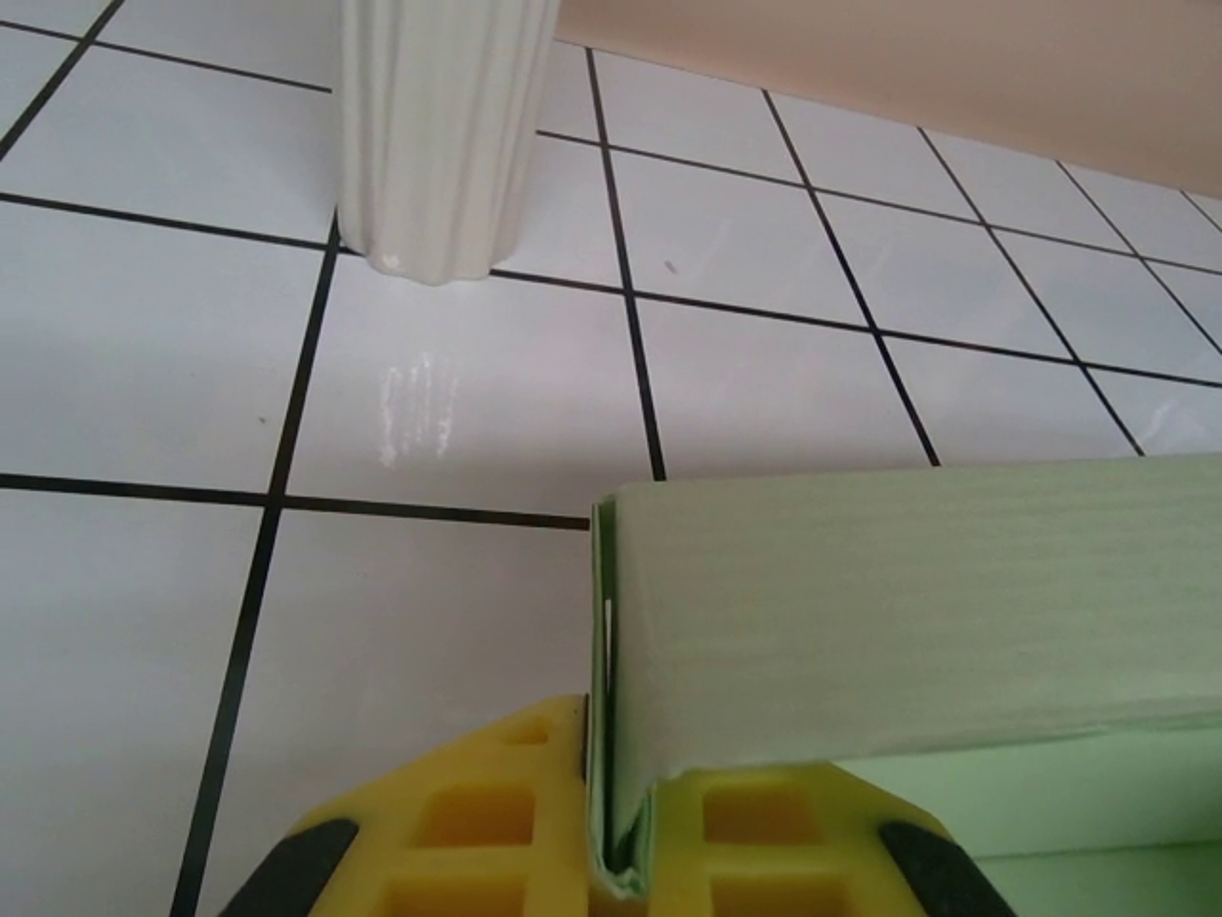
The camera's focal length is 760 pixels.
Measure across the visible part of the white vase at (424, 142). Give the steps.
Physical span ≈ 5.4 cm
Endpoints: (342, 142), (531, 142)
Span in pixels = 531 − 342 = 189 px
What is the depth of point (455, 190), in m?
0.217
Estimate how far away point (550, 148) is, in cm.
31.6
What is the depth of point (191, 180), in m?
0.244
